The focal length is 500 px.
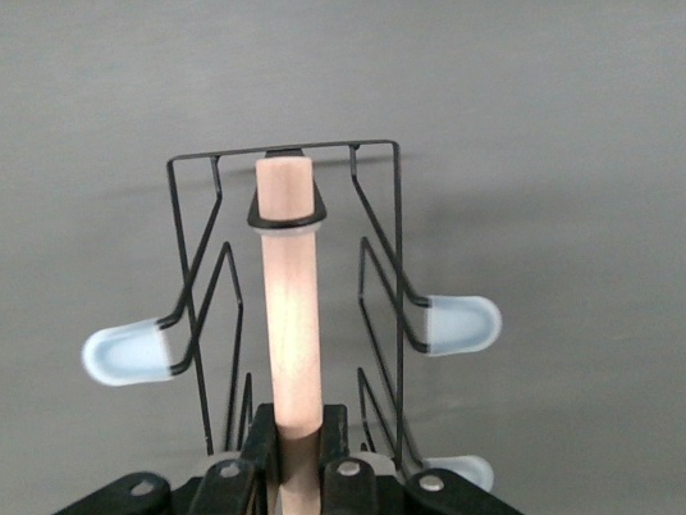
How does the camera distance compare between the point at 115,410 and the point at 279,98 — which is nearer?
the point at 279,98

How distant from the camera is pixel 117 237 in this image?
379mm

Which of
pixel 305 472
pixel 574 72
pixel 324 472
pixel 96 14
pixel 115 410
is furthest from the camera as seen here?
pixel 115 410

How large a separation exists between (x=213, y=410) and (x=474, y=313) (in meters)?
0.33

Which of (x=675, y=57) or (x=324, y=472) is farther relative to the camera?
(x=675, y=57)

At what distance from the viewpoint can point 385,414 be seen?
0.44 meters

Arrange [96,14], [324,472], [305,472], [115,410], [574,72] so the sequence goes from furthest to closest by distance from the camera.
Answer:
1. [115,410]
2. [574,72]
3. [96,14]
4. [305,472]
5. [324,472]

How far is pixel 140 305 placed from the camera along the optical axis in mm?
395

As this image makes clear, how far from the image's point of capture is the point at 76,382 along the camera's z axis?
406 mm

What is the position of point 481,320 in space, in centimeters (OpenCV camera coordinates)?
(4.5, 2.1, 16.1)

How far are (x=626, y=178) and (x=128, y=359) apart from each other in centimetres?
39.7

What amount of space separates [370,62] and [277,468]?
30.1cm

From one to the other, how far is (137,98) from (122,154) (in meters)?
0.04

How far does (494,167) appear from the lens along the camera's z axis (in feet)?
1.28

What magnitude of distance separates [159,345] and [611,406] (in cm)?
44.2

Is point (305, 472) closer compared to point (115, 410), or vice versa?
point (305, 472)

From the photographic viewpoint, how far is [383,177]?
385 millimetres

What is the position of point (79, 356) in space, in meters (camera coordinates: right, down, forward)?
(-0.217, 0.082, 0.401)

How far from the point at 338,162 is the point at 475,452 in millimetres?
294

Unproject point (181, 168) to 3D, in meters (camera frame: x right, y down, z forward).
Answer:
(-0.121, -0.067, 0.370)

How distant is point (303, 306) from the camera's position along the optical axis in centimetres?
12.9

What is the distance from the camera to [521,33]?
0.37m

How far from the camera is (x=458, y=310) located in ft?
0.53
